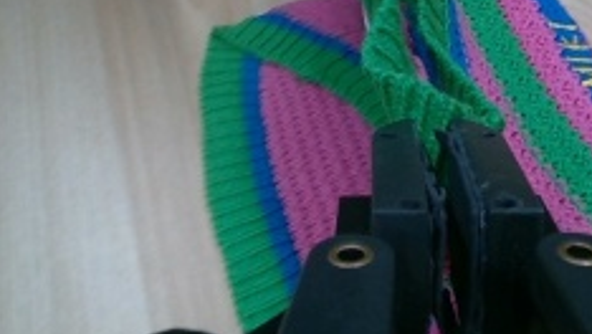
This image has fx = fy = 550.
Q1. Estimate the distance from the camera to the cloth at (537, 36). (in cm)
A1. 21.1 cm

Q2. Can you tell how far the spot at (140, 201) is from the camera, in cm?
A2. 20.3 cm

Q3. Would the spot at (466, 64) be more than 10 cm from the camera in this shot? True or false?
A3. True

